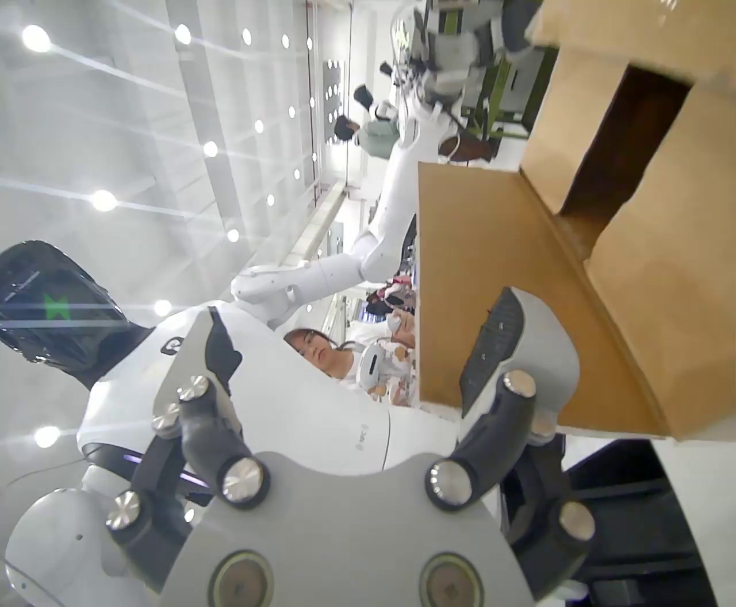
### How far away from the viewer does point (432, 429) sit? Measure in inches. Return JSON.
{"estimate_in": 17.5}

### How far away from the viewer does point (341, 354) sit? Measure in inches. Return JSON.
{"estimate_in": 42.3}

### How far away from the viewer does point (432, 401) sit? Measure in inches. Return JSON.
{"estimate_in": 5.2}

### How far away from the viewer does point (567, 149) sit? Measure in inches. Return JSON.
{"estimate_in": 8.2}

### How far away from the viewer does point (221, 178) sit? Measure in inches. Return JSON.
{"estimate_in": 186.2}

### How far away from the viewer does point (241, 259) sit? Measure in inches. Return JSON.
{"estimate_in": 221.4}

